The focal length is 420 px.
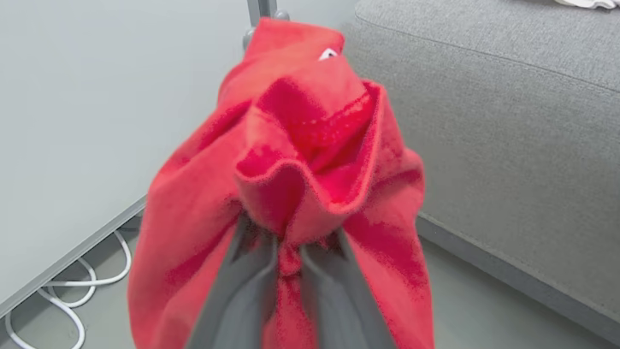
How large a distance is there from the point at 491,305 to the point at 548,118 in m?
0.302

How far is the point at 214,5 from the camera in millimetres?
619

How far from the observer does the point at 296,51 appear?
0.116 meters

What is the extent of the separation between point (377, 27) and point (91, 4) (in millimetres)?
334

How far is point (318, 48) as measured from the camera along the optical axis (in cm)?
11.5

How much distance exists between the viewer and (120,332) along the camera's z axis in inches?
22.76

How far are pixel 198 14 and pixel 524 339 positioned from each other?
2.035 feet

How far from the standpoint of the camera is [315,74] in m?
0.094

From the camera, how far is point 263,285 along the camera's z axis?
72mm

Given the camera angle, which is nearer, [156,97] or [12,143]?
[12,143]

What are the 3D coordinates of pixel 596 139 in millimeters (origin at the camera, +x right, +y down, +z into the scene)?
(236, -29, 347)

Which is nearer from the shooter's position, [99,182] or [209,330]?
[209,330]

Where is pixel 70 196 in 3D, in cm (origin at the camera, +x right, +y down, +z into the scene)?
(-32.1, 2.9, 55.0)

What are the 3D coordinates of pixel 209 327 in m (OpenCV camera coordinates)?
(-0.015, 0.023, 0.062)

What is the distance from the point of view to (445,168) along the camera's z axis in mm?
463

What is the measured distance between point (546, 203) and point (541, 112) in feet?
0.293

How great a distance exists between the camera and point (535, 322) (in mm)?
543

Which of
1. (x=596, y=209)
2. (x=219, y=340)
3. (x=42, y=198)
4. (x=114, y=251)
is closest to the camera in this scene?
(x=219, y=340)

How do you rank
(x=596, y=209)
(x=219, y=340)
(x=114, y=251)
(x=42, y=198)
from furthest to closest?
(x=114, y=251), (x=42, y=198), (x=596, y=209), (x=219, y=340)

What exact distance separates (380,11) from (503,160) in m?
0.216

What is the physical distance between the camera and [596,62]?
35.1cm

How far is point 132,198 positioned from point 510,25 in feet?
1.796

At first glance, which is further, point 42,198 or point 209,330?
point 42,198
